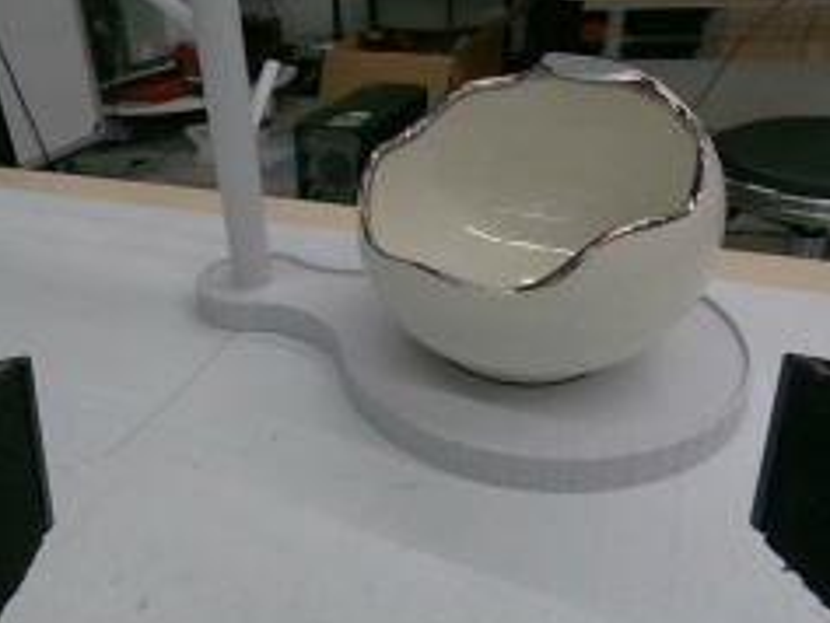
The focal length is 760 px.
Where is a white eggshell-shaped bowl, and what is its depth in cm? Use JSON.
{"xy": [544, 201], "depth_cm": 32.2}
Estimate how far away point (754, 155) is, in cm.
105.3
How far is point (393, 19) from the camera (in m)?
3.203
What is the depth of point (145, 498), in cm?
27.8
